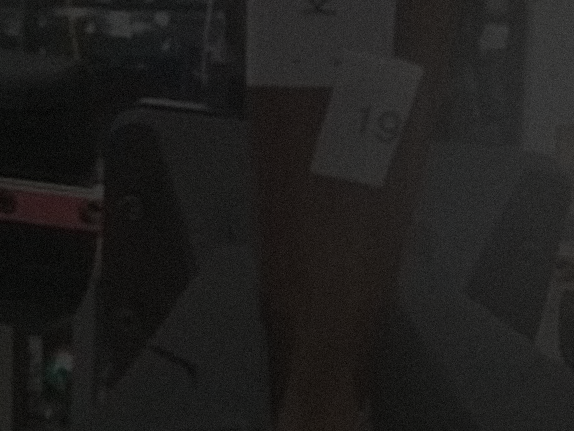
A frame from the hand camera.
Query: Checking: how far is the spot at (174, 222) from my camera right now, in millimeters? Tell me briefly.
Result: The spot at (174, 222) sits about 155 millimetres away.
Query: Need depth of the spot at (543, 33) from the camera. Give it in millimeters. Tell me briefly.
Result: 4312 millimetres.
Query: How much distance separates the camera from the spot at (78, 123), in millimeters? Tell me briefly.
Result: 186 millimetres.
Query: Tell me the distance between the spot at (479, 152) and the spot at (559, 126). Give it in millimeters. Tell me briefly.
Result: Close to 4407 millimetres.
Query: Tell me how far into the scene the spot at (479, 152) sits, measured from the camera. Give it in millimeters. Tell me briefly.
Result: Looks like 173 millimetres.
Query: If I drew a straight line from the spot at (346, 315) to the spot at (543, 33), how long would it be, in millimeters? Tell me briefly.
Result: 4511 millimetres
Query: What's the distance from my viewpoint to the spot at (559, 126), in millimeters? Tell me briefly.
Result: Looks like 4350 millimetres.
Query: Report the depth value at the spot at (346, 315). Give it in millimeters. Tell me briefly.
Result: Maybe 90 millimetres.
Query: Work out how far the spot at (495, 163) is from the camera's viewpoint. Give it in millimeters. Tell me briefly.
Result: About 170 millimetres from the camera.
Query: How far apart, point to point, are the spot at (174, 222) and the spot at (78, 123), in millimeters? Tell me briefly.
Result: Just about 45 millimetres.
